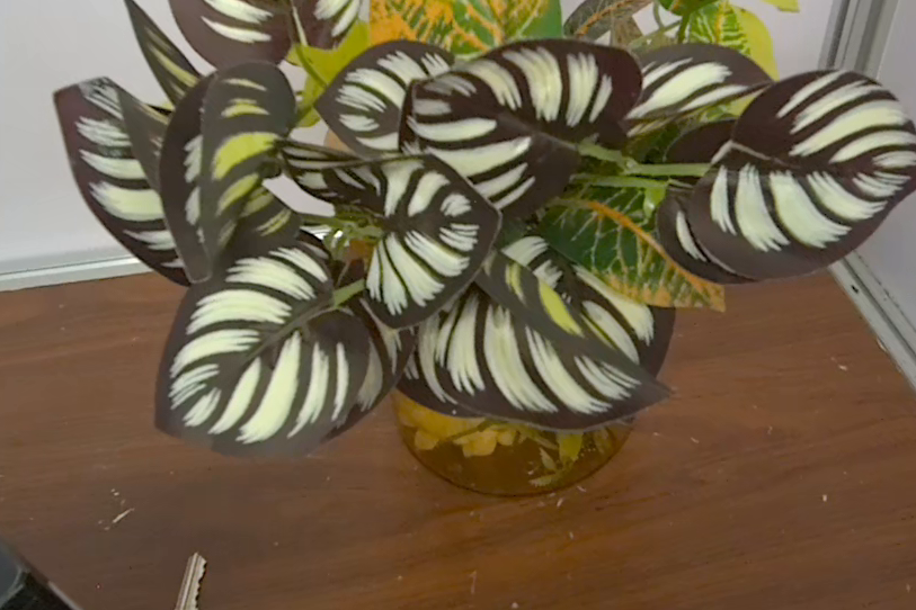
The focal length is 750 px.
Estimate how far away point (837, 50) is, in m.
0.55
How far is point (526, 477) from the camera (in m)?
0.40
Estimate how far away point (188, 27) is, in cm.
22.7
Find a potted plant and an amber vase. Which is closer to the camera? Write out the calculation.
Potted plant: pixel (441, 218), depth ≈ 18.5 cm
Amber vase: pixel (500, 458), depth ≈ 39.1 cm
Comparison: 18.5 < 39.1
Closer to the camera: potted plant
